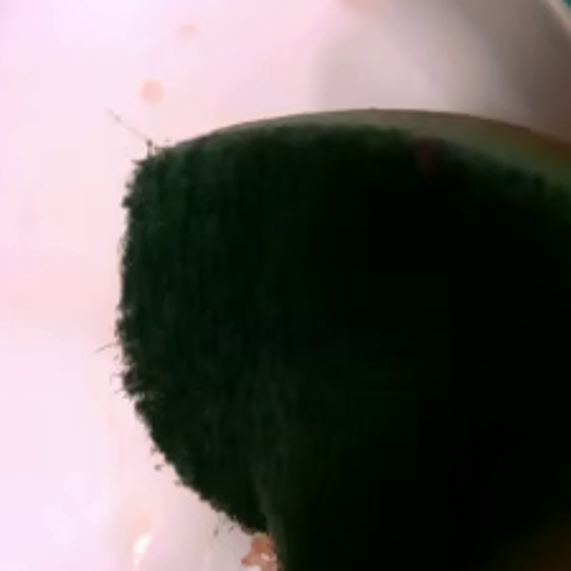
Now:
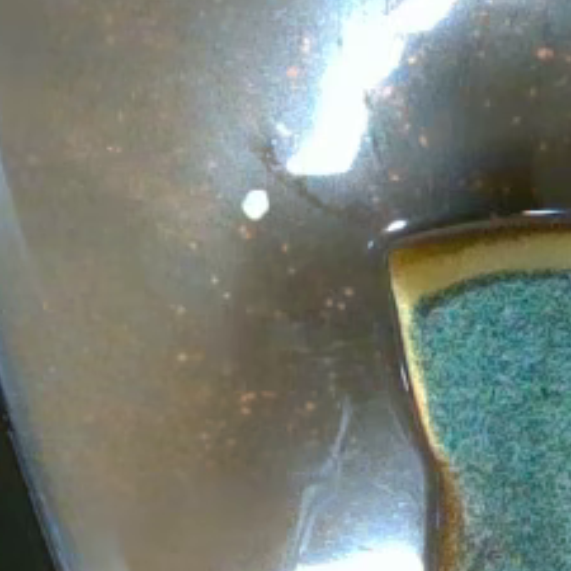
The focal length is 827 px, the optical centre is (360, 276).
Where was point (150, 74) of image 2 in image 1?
out of view
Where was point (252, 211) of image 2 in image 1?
out of view
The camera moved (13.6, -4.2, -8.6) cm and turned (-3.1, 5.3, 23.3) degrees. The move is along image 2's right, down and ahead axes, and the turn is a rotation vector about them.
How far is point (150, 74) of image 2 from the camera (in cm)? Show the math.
Same point in image 1: out of view, so can't triangulate
Estimated depth ≈ 15.9 cm
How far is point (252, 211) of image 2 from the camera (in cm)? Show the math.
Same point in image 1: out of view, so can't triangulate
Estimated depth ≈ 16.3 cm
